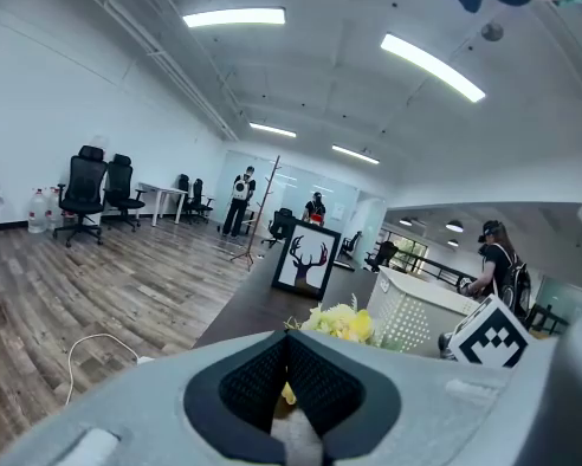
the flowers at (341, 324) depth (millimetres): 218
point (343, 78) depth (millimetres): 2703
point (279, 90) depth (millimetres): 3576
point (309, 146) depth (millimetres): 4997
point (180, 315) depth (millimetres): 1180
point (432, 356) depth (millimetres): 254
